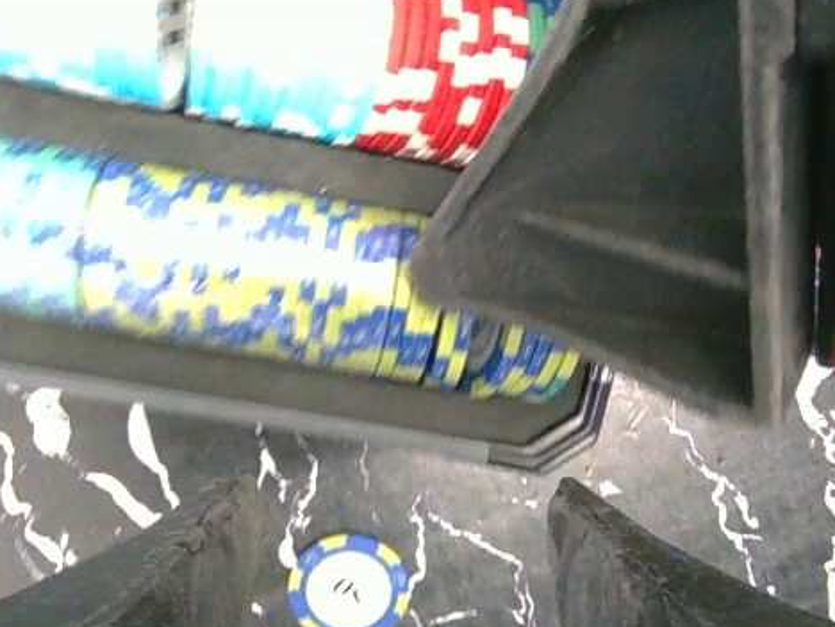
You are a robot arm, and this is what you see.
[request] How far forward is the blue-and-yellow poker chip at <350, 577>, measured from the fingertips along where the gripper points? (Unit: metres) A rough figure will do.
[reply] 0.04 metres
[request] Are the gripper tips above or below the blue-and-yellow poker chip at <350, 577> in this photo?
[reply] above
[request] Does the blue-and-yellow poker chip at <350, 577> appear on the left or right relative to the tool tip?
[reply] left
